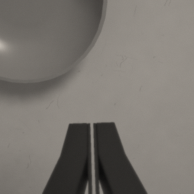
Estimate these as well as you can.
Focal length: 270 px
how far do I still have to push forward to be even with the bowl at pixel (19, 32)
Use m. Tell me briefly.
0.142 m forward.

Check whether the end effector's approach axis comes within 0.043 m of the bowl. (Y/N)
N

